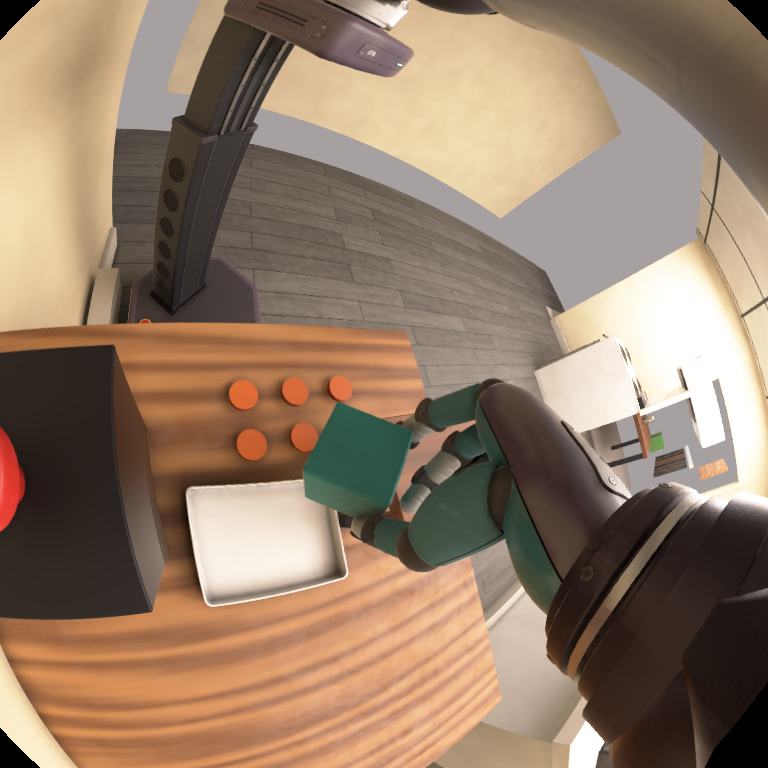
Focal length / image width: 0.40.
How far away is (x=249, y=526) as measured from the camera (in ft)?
1.13

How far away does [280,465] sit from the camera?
40.5cm

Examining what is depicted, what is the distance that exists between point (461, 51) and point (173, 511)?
12.471 feet

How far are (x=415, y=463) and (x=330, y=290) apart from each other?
152.4 centimetres

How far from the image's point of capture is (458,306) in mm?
2454

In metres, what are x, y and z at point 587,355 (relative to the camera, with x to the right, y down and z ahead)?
(1.913, -0.268, 2.482)

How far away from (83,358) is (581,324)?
4603 mm

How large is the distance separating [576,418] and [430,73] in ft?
12.30

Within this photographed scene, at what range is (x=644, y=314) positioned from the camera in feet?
9.48

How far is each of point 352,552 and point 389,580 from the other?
86 mm

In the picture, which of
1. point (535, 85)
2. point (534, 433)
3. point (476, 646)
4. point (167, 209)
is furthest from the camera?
point (535, 85)

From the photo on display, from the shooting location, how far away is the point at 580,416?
100.89 inches

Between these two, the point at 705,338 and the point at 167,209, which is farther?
the point at 705,338

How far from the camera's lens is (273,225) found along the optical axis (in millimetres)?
1599

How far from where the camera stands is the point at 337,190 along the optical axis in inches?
82.46

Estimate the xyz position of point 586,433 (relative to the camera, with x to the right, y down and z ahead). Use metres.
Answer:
(2.682, 0.656, 3.478)

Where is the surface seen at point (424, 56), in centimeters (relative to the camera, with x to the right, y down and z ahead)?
(38.6, -311.8, 175.2)

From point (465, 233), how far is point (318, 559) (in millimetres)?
3618

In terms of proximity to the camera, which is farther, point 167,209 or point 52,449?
point 167,209

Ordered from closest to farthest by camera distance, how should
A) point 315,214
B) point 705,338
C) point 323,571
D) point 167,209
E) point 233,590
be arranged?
point 233,590 < point 323,571 < point 167,209 < point 315,214 < point 705,338

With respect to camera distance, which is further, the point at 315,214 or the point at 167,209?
the point at 315,214

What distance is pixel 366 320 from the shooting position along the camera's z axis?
5.804 feet

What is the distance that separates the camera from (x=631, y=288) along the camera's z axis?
9.794 feet
